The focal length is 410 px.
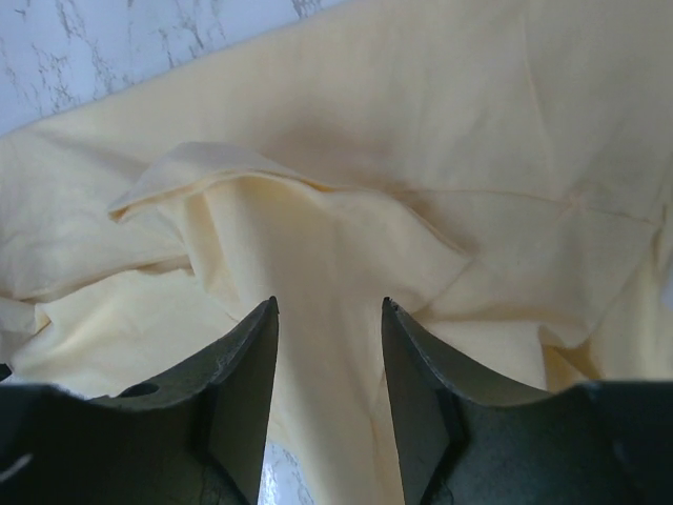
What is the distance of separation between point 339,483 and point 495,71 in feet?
0.65

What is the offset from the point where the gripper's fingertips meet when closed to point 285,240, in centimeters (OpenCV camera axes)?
(-2.1, -2.7, 4.5)

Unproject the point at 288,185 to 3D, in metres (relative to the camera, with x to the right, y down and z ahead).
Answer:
(-0.021, -0.031, 0.187)

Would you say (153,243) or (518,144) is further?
(153,243)

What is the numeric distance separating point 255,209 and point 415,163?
8.2 cm

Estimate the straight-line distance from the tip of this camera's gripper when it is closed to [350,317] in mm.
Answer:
70

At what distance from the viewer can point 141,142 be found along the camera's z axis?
11.74 inches

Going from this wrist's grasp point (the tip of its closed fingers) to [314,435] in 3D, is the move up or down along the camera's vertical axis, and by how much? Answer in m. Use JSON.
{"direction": "down", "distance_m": 0.061}

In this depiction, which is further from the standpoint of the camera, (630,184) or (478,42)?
(478,42)

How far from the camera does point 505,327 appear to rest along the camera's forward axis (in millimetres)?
190

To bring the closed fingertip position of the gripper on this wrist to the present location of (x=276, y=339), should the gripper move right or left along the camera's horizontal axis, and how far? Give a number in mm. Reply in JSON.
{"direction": "left", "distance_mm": 18}

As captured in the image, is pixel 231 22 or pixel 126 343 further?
pixel 126 343

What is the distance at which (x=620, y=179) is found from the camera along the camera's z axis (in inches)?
6.49

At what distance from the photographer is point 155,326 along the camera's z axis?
12.25 inches

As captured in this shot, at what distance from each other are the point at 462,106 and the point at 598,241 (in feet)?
0.28

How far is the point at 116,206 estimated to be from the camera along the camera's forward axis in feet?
0.61

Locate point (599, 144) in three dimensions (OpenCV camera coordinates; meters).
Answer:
(0.109, -0.045, 0.167)

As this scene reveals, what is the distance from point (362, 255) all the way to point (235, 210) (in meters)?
0.07

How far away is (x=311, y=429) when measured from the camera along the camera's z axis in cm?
18.5

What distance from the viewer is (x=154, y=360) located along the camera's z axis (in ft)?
1.04

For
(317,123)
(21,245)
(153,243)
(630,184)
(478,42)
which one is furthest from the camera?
(21,245)

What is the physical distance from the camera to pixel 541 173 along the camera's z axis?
0.18 metres

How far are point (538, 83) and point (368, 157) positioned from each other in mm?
84

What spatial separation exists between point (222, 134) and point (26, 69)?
0.785 feet

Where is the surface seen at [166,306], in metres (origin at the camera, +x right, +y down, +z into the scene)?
(-0.125, 0.039, 0.304)

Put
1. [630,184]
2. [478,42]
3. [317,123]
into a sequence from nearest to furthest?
[630,184], [478,42], [317,123]

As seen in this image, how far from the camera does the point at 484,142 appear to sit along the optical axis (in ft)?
0.62
